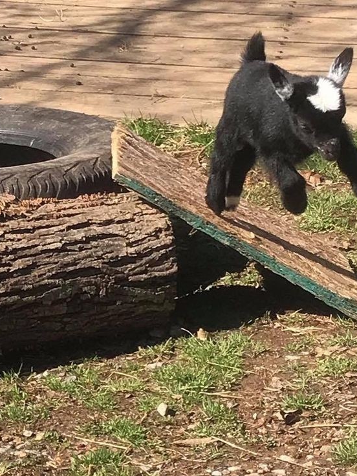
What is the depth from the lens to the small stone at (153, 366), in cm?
414.8
